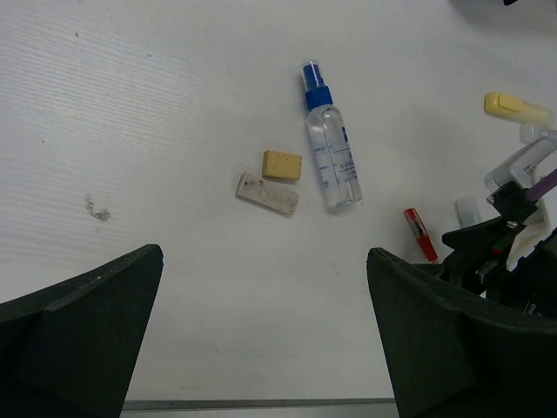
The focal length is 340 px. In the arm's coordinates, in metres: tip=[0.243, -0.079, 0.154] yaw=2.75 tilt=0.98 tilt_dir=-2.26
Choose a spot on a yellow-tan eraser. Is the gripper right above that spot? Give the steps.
Yellow-tan eraser: at (283, 165)
Where the gripper would land: (199, 239)
Error right in the image ≈ 0.069 m
Error up in the image ≈ 0.064 m
Image right, in the arm's axes = (cos(yaw), sin(yaw)) = (cos(2.75), sin(2.75)) = (-0.924, 0.382)
Image up, in the arm's axes = (-sin(yaw), cos(yaw)) = (-0.382, -0.924)
Move = error right × image right + error up × image up = 0.069 × (-0.924, 0.382) + 0.064 × (-0.382, -0.924) = (-0.088, -0.033) m
Target = tip + move = (0.243, -0.079) + (-0.088, -0.033) = (0.155, -0.112) m
Distance to move = √((-0.088)² + (-0.033)²) = 0.094 m
Lined up (within 0.02 m)? 0.094 ≥ 0.02, so no
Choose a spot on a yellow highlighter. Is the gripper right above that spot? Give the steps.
Yellow highlighter: at (501, 104)
Where the gripper would land: (199, 239)
Error right in the image ≈ 0.343 m
Error up in the image ≈ 0.152 m
Image right, in the arm's axes = (cos(yaw), sin(yaw)) = (cos(2.75), sin(2.75)) = (-0.924, 0.382)
Image up, in the arm's axes = (-sin(yaw), cos(yaw)) = (-0.382, -0.924)
Move = error right × image right + error up × image up = 0.343 × (-0.924, 0.382) + 0.152 × (-0.382, -0.924) = (-0.375, -0.009) m
Target = tip + move = (0.243, -0.079) + (-0.375, -0.009) = (-0.132, -0.088) m
Distance to move = √((-0.375)² + (-0.009)²) = 0.375 m
Lined up (within 0.02 m)? 0.375 ≥ 0.02, so no
